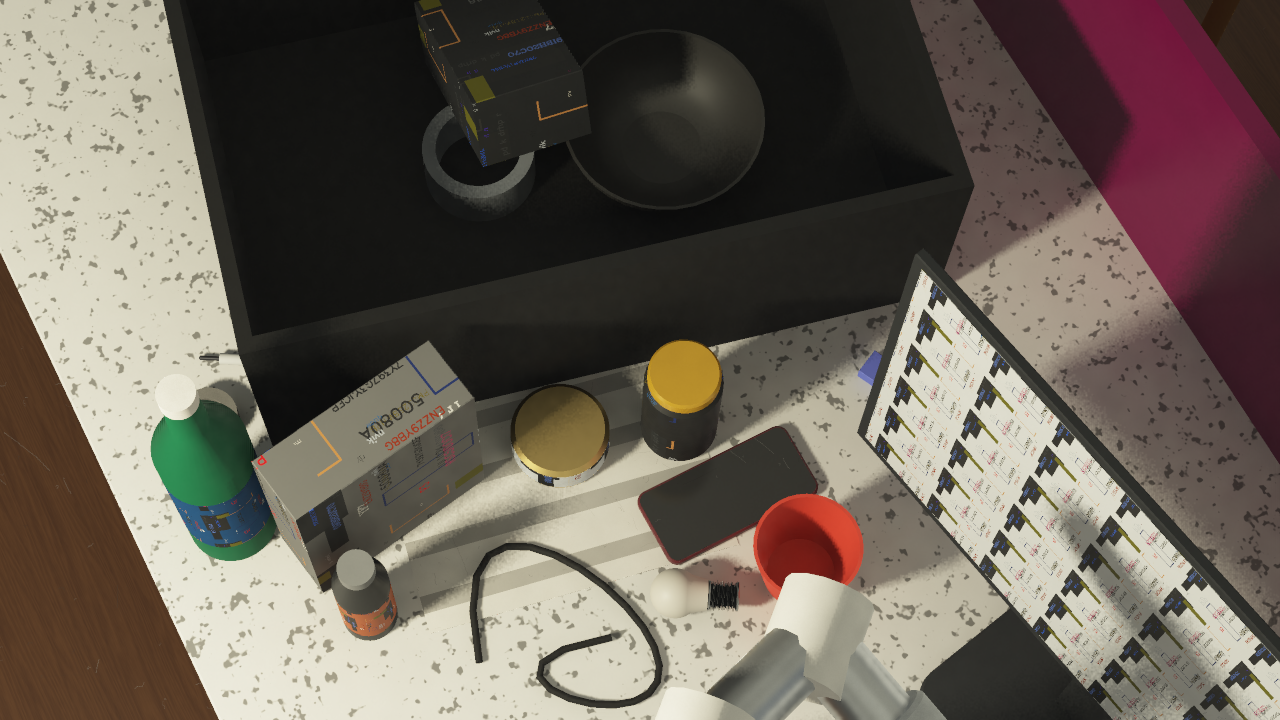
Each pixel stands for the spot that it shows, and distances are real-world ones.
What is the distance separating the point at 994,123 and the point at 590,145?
1.229ft

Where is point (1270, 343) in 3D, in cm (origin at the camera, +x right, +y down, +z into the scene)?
(52.5, -1.4, 192.4)

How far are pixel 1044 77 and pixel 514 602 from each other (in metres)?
0.68

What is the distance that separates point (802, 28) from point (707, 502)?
47.7 centimetres

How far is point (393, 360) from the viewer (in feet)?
6.17

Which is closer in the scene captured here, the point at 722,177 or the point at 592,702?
the point at 592,702

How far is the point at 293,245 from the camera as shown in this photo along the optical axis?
2.06 m

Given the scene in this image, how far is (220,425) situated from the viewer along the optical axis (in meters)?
1.76

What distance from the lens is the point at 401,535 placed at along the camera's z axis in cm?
196.1

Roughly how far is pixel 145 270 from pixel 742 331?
1.749ft

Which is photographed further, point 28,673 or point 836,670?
point 28,673

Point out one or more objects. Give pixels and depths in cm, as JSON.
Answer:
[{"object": "jar", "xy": [681, 400], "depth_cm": 187.9}, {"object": "box", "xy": [374, 463], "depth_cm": 178.0}]

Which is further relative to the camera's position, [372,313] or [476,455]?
[476,455]

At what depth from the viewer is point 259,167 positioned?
2.09 m

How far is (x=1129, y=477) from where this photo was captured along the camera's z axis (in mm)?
1504

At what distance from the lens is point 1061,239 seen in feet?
6.84

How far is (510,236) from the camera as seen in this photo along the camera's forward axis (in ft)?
6.79

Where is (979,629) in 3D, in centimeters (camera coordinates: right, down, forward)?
(28.7, 22.8, 194.9)
